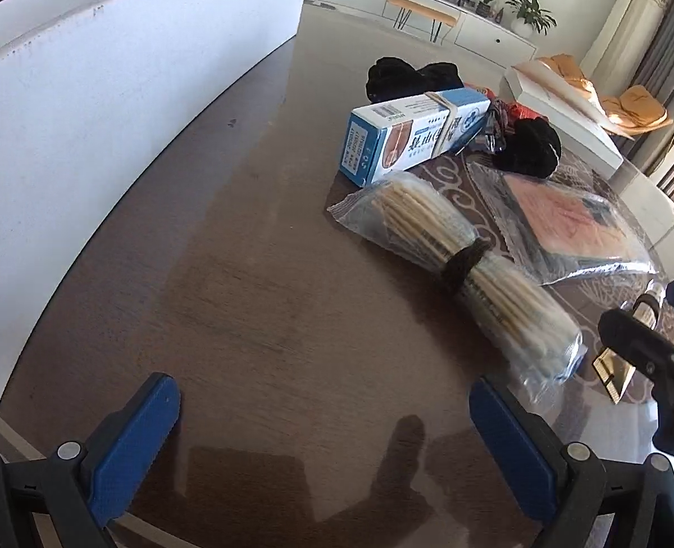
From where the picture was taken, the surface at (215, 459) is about 104 mm away.
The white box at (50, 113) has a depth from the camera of 80 mm.
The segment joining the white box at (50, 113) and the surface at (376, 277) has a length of 157 mm.
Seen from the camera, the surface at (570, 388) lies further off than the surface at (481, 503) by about 42 mm.
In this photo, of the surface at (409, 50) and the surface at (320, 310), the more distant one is the surface at (409, 50).
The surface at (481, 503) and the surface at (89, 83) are 233 mm apart.
